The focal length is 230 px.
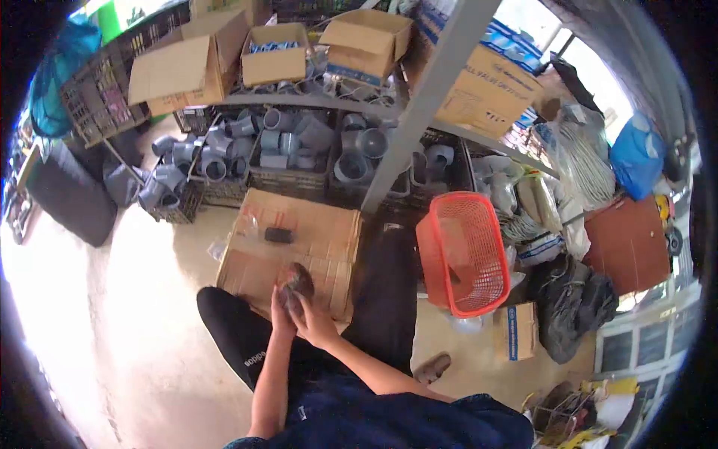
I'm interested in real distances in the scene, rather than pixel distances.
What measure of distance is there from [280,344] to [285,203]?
0.564m

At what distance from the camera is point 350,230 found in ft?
2.910

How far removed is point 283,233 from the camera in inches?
33.40

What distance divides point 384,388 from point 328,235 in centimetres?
60.1

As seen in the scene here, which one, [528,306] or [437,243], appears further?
[528,306]

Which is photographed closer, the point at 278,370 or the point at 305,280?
the point at 278,370

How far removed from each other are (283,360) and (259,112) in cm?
103.1

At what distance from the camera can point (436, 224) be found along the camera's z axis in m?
0.783

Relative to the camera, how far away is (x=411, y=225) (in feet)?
3.569

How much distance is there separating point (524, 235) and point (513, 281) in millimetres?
339

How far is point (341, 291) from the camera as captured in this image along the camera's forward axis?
808mm

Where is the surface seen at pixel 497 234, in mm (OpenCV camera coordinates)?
(568, 36, 805)

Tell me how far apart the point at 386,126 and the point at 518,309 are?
117.8cm

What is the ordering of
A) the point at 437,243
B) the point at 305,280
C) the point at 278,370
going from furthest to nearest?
the point at 437,243 → the point at 305,280 → the point at 278,370

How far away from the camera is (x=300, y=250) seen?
2.808 ft

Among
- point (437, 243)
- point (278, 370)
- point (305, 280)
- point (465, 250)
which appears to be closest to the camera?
point (278, 370)

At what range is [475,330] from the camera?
3.419ft

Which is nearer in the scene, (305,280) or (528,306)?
(305,280)

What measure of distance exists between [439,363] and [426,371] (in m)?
0.078

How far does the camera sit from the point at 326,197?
3.049 feet

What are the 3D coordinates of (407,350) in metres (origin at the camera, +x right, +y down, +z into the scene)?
(0.253, 0.614, 1.000)

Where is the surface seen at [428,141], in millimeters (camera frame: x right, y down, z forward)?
(413, -473, 1203)

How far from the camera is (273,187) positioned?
95.0 centimetres
